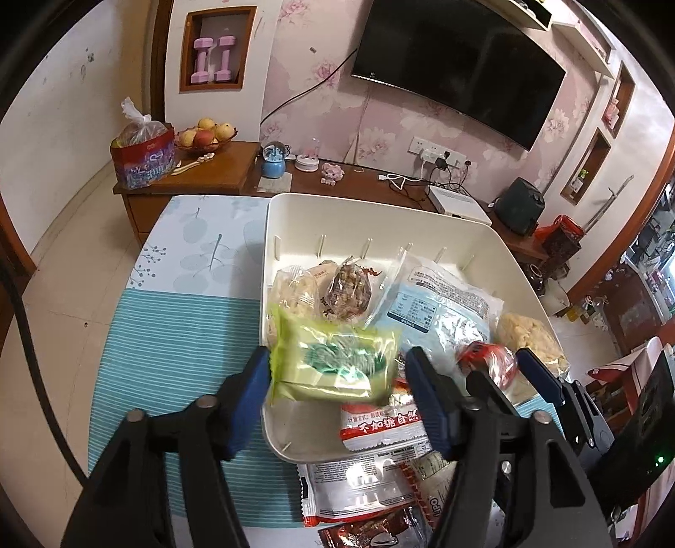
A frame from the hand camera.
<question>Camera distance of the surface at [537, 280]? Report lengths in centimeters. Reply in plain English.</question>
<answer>From the lens, the surface at [537, 280] is about 110.7 cm away.</answer>
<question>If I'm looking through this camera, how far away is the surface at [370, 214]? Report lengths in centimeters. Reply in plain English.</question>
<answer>The range from the camera to the surface at [370, 214] is 29.4 cm.</answer>
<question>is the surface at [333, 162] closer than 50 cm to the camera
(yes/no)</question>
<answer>No.</answer>
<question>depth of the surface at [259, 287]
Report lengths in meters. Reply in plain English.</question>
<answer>Looking through the camera, the surface at [259, 287] is about 0.290 m away.</answer>
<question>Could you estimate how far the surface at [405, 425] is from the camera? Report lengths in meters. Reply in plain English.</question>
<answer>The surface at [405, 425] sits 0.149 m from the camera.</answer>
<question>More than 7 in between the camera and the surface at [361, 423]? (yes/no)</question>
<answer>No.</answer>
